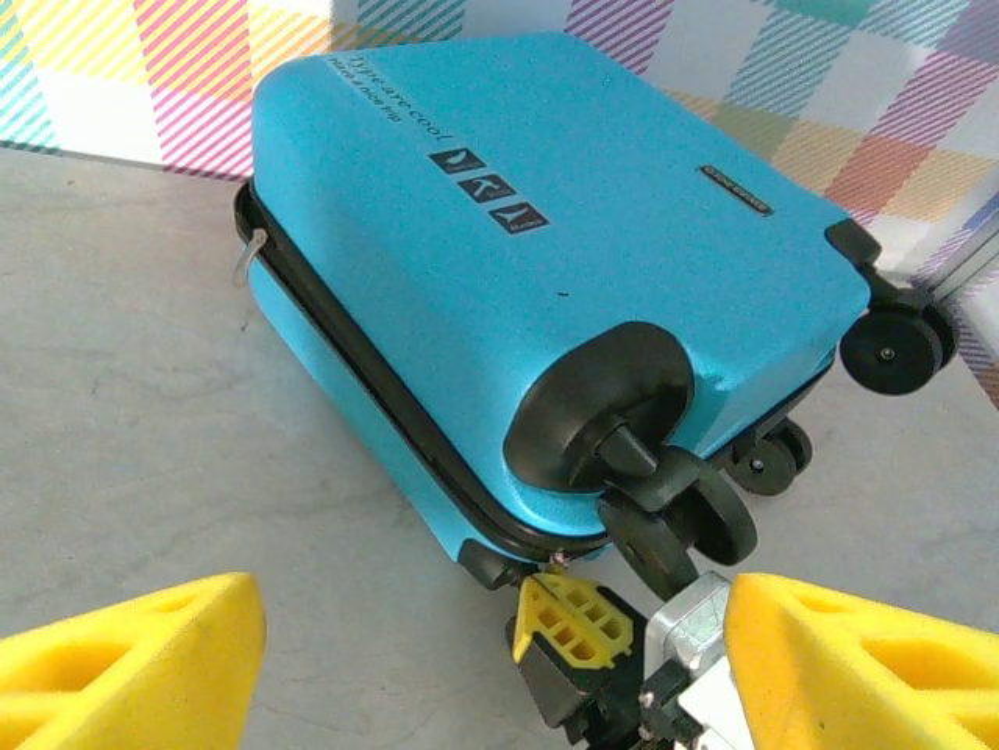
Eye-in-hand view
For someone facing the lens head-on, which arm, right or left, could reach the small badge near (x=734, y=188) without crossing their body?
Options: right | left
-> left
Suppose a depth-based mist overlay is applied to the picture. Which of the small badge near (x=734, y=188) or the black wheel near (x=679, y=516) would be hidden more by the mist?
Options: the black wheel | the small badge
-> the small badge
After flipping this image so top swaps with bottom, is the small badge near (x=734, y=188) on the right or left?
Options: right | left
-> right
